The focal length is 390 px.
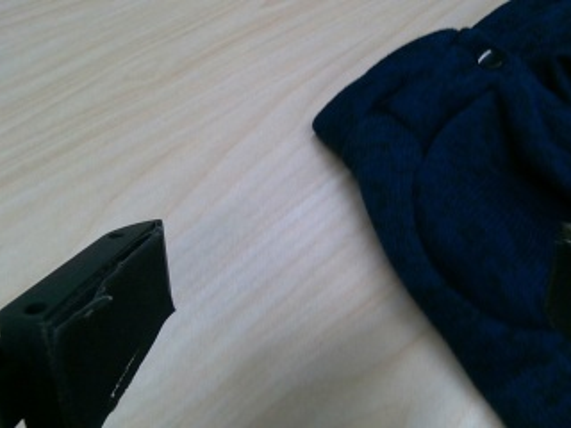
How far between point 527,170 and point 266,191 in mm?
105

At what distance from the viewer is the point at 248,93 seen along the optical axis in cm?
19.2

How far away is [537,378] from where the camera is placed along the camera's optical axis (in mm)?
119

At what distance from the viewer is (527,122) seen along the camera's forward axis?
0.143m

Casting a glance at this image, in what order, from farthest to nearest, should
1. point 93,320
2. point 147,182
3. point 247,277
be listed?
point 147,182, point 247,277, point 93,320

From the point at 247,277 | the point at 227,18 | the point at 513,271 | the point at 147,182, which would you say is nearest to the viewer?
the point at 513,271

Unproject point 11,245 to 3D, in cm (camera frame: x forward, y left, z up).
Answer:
(16.0, 10.6, -1.2)

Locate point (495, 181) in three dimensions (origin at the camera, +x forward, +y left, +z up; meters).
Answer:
(0.143, -0.081, 0.013)

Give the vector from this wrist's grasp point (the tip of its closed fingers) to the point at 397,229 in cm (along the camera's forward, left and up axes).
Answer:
(2.8, -2.1, 0.2)

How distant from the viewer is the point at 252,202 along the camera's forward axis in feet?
0.542

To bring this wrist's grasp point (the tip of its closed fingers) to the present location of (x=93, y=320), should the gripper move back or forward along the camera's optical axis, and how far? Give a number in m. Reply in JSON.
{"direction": "back", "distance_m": 0.045}

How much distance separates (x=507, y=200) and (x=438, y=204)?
1.10 inches

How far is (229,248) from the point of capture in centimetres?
15.6

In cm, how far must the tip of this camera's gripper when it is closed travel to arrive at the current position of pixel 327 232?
4.6

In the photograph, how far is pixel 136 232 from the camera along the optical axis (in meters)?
0.084

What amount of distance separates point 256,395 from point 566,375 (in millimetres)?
103

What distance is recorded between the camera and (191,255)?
156mm

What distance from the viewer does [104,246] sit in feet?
0.260

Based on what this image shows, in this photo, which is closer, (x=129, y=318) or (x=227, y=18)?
(x=129, y=318)

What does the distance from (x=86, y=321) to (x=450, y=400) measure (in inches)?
4.69

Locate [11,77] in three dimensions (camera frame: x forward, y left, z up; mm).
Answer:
(201, 133, 67)

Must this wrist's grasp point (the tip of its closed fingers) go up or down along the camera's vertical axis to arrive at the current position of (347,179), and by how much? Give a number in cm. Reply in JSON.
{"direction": "up", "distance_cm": 2.3}

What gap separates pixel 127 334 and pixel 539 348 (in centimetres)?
12.4

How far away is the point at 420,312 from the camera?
0.466 ft

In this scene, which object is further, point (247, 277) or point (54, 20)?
point (54, 20)

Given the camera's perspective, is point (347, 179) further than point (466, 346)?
Yes
